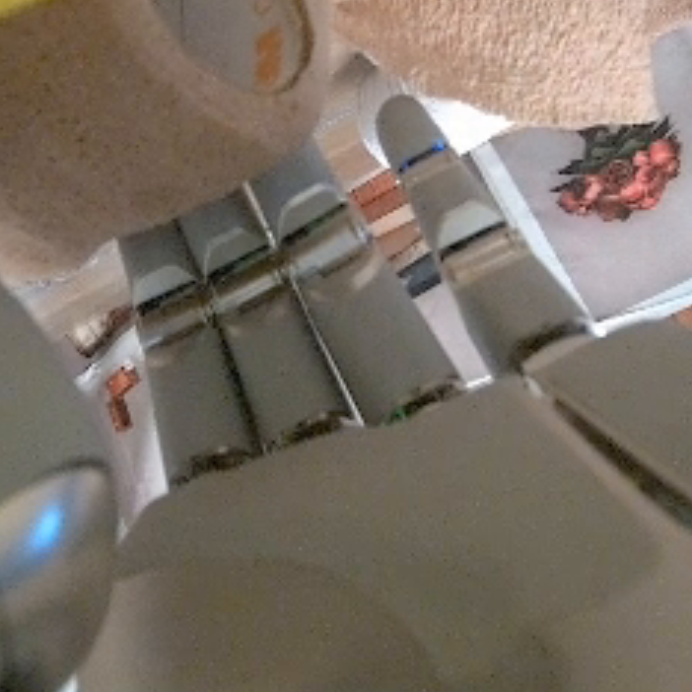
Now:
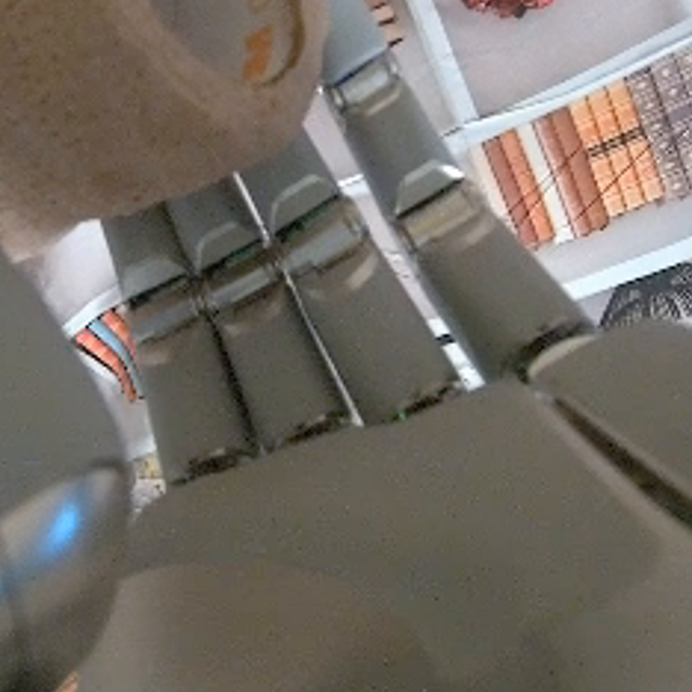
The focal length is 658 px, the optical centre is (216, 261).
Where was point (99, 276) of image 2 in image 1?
hidden
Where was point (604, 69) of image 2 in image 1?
out of view
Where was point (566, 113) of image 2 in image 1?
out of view
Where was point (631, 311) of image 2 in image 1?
out of view
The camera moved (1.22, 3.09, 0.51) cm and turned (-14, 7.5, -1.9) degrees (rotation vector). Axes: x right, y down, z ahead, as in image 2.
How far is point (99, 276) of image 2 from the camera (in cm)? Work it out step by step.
In image 1: hidden, so can't triangulate
Depth ~ 72.2 cm
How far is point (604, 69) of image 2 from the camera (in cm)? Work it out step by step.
In image 1: out of view, so can't triangulate
Depth ~ 54.3 cm
